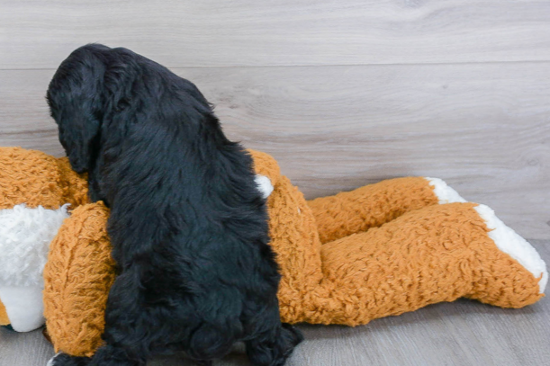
Prompt: Checking: how far is the black puppy from my camera right now?
A: 0.213 metres B: 0.400 metres C: 0.751 metres D: 0.114 metres
Response: C

Prompt: Checking: how far is the orange plush toy from my camera right now?
A: 1.446 metres B: 0.884 metres C: 2.365 metres
Response: B

Prompt: Checking: how far is the spot at pixel (422, 254) from my camera right now?
A: 0.881 metres B: 0.558 metres C: 0.224 metres D: 0.354 metres
Response: A

Prompt: Checking: how far is the spot at pixel (242, 9) from my camera right now?
A: 0.180 metres B: 0.313 metres C: 0.954 metres D: 0.547 metres
Response: C

Prompt: Checking: how far is the spot at pixel (193, 140) from my camera right now?
A: 0.776 metres B: 0.405 metres
Response: A

Prompt: Checking: how far is the spot at pixel (380, 332) from my camera right now?
A: 0.876 metres B: 1.545 metres
Response: A

Prompt: How far is the orange plush toy near (314, 246) away from the black puppy near (166, 222)?
A: 0.208 metres B: 0.318 metres C: 0.136 metres
Response: A

Prompt: Based on this photo, what's the distance between the spot at pixel (242, 9) and the spot at pixel (380, 332)?
A: 0.372 metres B: 0.596 metres
Response: A

